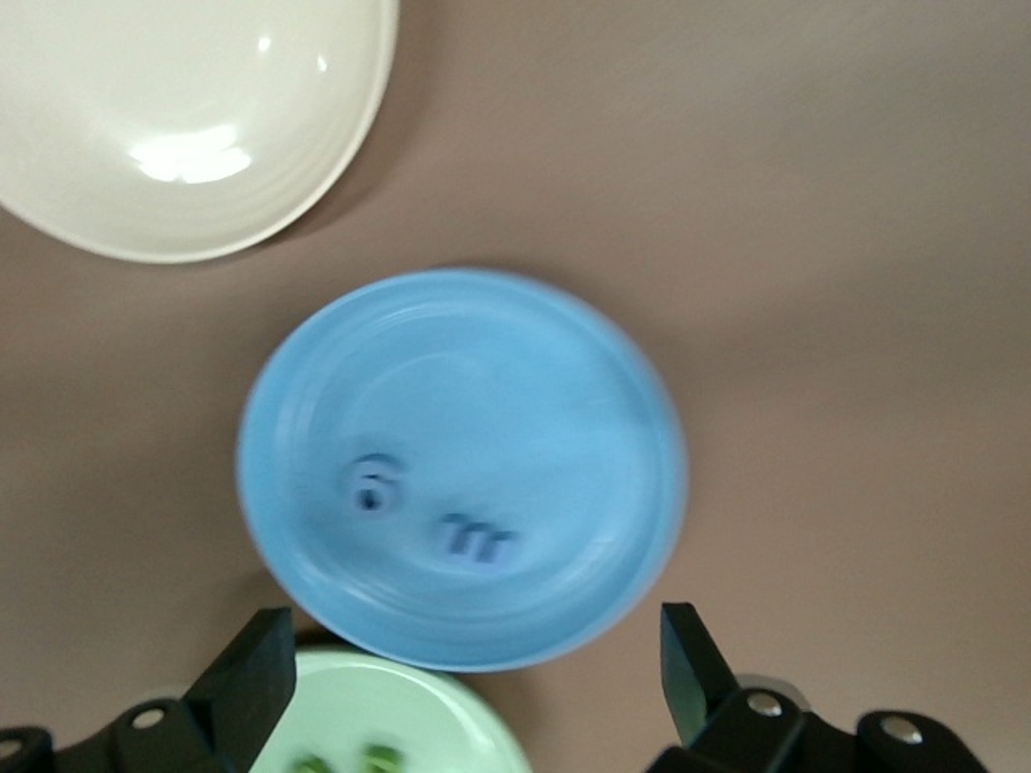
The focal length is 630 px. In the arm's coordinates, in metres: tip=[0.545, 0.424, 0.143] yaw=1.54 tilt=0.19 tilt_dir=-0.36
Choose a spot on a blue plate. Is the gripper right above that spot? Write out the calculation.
Blue plate: pixel (463, 459)
Going straight down, the gripper lands at: (510, 429)
Error right in the picture ~ -0.024 m
Error up in the picture ~ -0.016 m
Picture right, in the arm's axes = (cos(yaw), sin(yaw)) = (cos(1.54), sin(1.54)) = (0.031, 1.000)
Picture up, in the arm's axes = (-sin(yaw), cos(yaw)) = (-1.000, 0.031)
Move = error right * picture right + error up * picture up = -0.024 * (0.031, 1.000) + (-0.016) * (-1.000, 0.031) = (0.015, -0.024) m
Goal = tip + move = (0.545, 0.424) + (0.015, -0.024) = (0.560, 0.400) m
Distance to move = sqrt(0.015**2 + (-0.024)**2) = 0.028 m
Lined up (within 0.02 m)? 0.028 >= 0.02, so no
